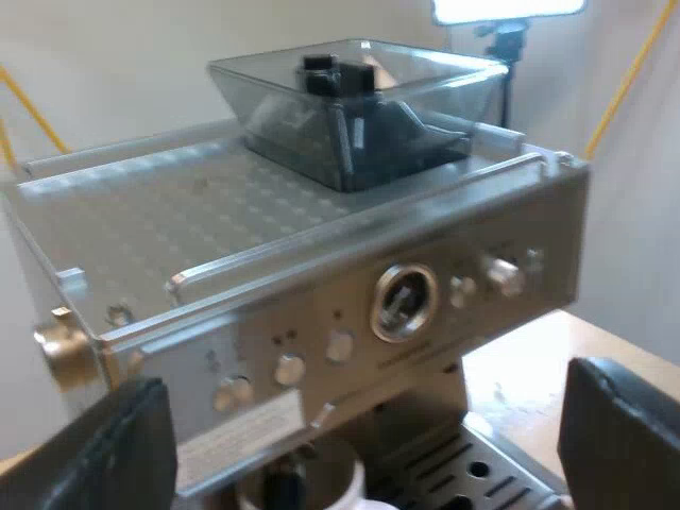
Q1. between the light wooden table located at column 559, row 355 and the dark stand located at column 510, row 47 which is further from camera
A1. The dark stand.

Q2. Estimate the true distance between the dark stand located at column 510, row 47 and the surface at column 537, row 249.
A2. Roughly 0.941 metres.

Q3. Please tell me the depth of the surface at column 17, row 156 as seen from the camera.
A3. Roughly 0.927 metres.

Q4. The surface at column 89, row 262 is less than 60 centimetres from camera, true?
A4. Yes.

